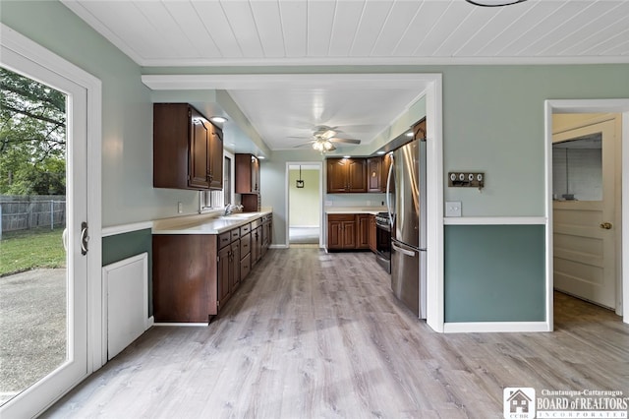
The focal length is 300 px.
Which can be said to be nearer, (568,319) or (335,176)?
(568,319)

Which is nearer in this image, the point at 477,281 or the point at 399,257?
the point at 477,281

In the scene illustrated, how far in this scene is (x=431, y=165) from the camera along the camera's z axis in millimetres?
2711

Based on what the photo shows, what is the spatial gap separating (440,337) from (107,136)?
3.14 metres

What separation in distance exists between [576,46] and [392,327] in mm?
2849

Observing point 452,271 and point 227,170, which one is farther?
point 227,170

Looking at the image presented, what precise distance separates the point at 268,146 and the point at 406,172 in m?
4.21

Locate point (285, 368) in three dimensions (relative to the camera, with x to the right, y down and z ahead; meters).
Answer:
(-0.20, 1.11, 2.07)

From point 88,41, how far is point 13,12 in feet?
1.84

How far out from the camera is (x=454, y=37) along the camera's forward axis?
2291 millimetres

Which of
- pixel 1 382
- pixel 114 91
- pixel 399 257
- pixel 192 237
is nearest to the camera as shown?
pixel 1 382

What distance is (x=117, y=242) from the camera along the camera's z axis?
229cm

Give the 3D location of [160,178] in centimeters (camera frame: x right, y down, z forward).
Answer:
(-149, -30, 287)

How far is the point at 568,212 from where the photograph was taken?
3594 millimetres

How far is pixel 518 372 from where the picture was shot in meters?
2.03

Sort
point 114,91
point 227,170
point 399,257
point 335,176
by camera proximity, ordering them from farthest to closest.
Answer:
point 335,176 → point 227,170 → point 399,257 → point 114,91

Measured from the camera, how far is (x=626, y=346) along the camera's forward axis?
2383mm

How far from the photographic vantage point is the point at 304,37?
7.41 ft

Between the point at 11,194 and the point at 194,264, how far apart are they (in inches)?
57.5

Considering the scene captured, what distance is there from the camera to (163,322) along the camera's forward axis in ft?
9.21

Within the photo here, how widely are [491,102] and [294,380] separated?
282cm

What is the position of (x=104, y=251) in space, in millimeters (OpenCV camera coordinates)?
(-1528, 304, 2152)

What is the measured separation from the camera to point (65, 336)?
6.08 ft
